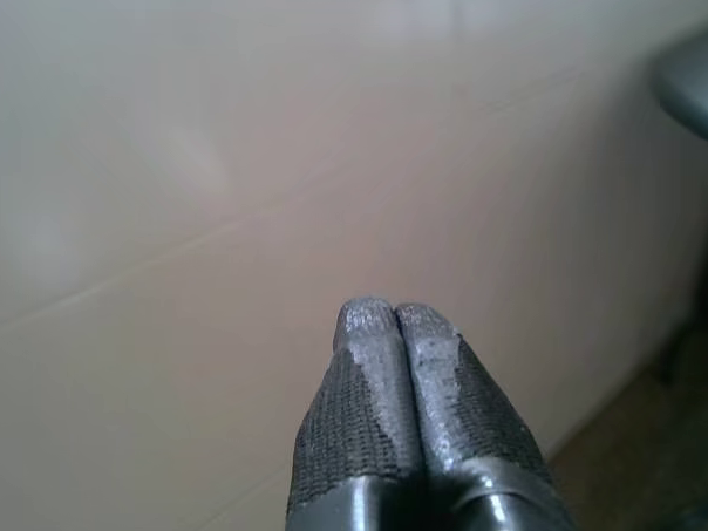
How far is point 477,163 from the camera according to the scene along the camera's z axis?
41.5 cm

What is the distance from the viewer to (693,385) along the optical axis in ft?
3.004

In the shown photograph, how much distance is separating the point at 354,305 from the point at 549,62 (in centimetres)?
40.3

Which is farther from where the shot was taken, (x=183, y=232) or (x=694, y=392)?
(x=694, y=392)

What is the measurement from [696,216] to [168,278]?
87.7 cm

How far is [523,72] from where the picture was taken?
39.4cm

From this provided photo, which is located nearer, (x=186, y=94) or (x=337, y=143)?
(x=186, y=94)

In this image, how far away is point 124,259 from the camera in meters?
0.266

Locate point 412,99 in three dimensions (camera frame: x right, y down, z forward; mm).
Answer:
(41, -118, 339)

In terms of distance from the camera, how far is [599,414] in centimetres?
89.8

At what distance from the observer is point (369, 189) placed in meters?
0.352

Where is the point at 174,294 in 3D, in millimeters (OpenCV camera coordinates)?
(-110, 18, 292)

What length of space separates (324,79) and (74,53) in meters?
0.131

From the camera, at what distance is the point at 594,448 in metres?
0.850

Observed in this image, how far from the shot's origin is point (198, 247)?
0.947 feet

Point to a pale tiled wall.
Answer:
(219, 164)

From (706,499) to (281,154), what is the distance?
3.033 feet
